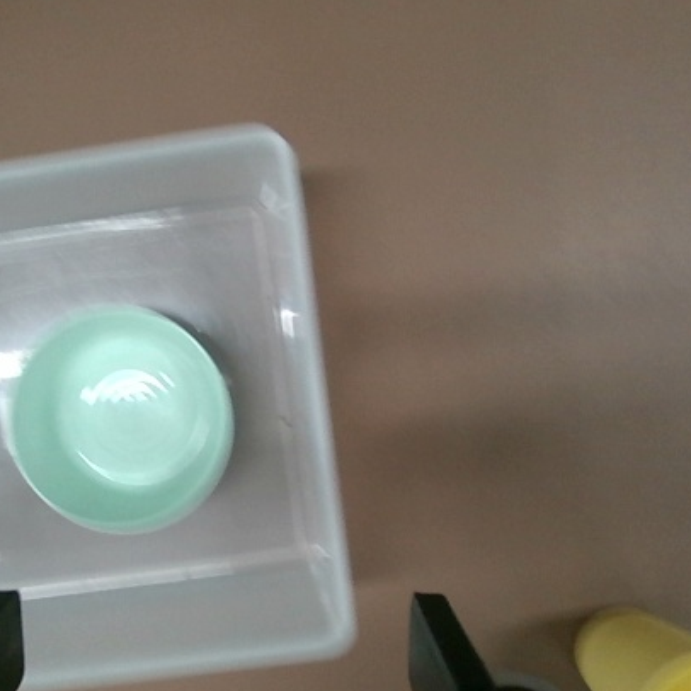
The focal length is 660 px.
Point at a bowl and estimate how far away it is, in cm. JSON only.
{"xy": [126, 416], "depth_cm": 39.7}
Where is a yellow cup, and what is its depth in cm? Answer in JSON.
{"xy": [685, 685], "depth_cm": 32.9}
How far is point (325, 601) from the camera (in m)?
0.34
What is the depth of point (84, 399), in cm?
39.5
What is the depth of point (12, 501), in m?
0.40
